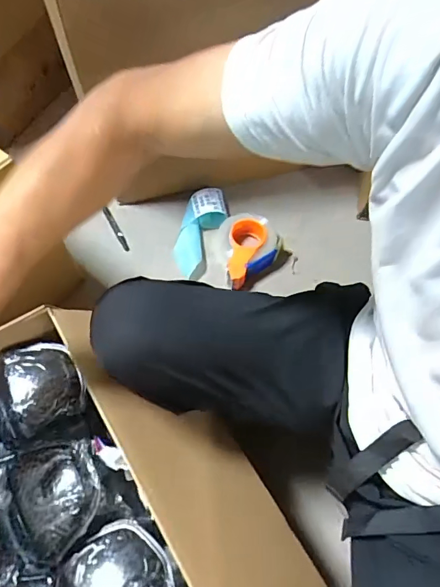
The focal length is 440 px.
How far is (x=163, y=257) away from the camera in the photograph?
3.405ft

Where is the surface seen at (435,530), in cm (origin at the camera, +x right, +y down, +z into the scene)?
(22.3, 24.5, 45.5)

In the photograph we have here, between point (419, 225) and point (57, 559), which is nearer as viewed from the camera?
point (419, 225)

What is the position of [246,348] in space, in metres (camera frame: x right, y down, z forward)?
(0.029, 0.061, 0.489)

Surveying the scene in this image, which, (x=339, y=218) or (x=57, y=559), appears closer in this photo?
(x=57, y=559)

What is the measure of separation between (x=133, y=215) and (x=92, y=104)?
2.197 ft

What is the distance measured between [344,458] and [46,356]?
385mm

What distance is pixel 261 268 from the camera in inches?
38.05

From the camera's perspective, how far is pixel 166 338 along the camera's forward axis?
45.9 cm

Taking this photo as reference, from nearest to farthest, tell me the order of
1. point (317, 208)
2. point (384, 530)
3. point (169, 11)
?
point (384, 530)
point (169, 11)
point (317, 208)

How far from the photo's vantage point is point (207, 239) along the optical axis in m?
1.07

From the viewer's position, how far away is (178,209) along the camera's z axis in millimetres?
1083

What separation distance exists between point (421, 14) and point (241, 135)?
0.14m

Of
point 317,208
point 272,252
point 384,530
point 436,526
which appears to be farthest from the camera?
point 317,208

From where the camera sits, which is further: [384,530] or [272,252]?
[272,252]

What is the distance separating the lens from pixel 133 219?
101.5 centimetres

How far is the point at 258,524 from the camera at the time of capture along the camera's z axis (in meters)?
0.56

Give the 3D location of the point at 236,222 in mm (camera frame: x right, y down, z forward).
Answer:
(38, -161, 999)

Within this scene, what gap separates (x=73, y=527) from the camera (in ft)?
1.56

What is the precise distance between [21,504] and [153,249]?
64.2cm

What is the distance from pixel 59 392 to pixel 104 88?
358mm

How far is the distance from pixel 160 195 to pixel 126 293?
654 millimetres

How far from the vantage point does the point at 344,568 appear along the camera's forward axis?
69.8cm
